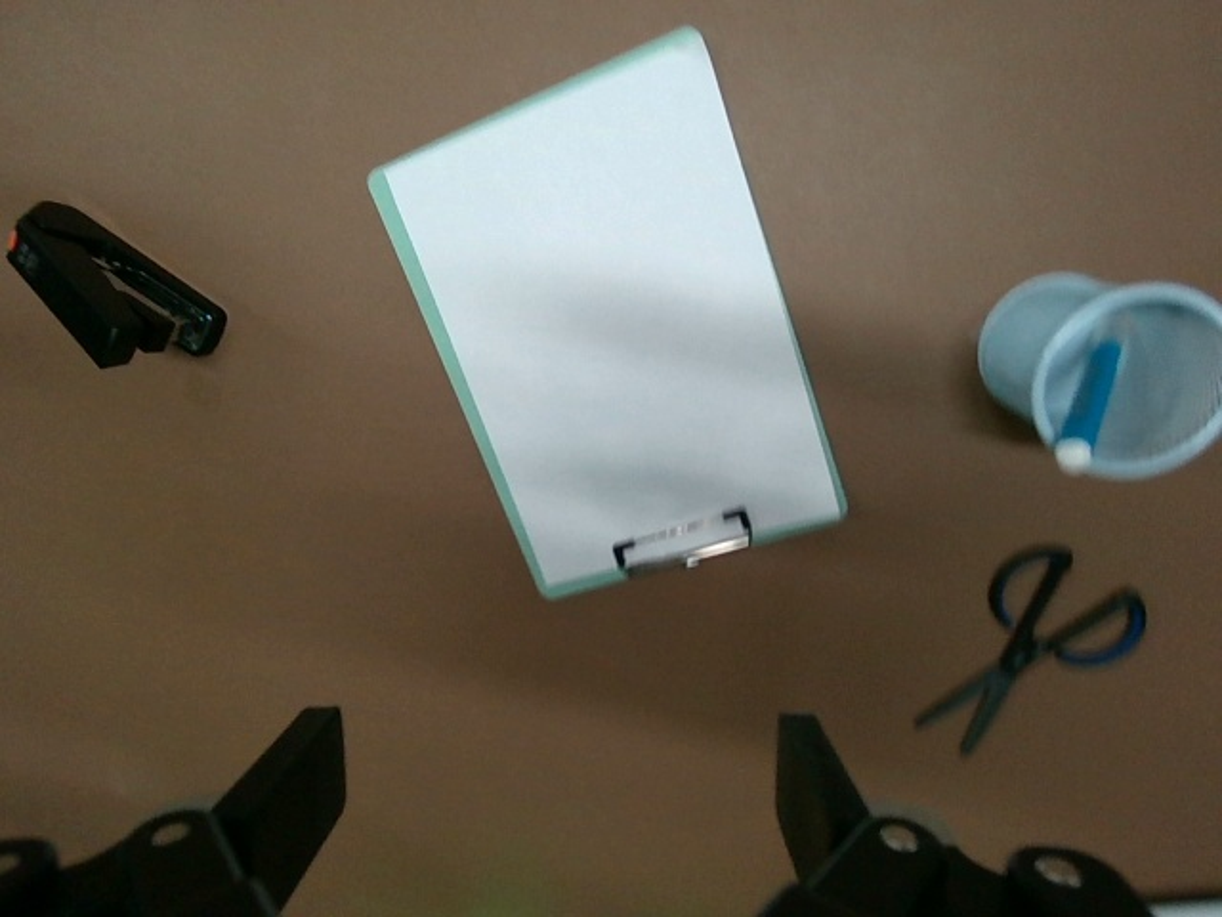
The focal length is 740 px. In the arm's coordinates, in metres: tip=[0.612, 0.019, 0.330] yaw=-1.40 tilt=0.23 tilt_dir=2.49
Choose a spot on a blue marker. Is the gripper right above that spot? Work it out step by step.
Blue marker: pixel (1079, 434)
Where the gripper would land: (679, 417)
Offset right in the picture ≈ 0.195 m
Offset up in the picture ≈ 0.018 m (measured parallel to the ground, though from here the point appears below the landing spot)
Picture right, in the arm's axes = (cos(yaw), sin(yaw)) = (cos(-1.40), sin(-1.40)) = (0.170, -0.985)
Picture up, in the arm's axes = (-sin(yaw), cos(yaw)) = (0.985, 0.170)
Move = offset right × picture right + offset up × picture up = 0.195 × (0.170, -0.985) + 0.018 × (0.985, 0.170) = (0.051, -0.189) m
New position = tip + move = (0.612, 0.019) + (0.051, -0.189) = (0.663, -0.170) m
Length of the move = √(0.051² + (-0.189)²) = 0.196 m
Lined up (within 0.02 m)? 0.196 ≥ 0.02, so no
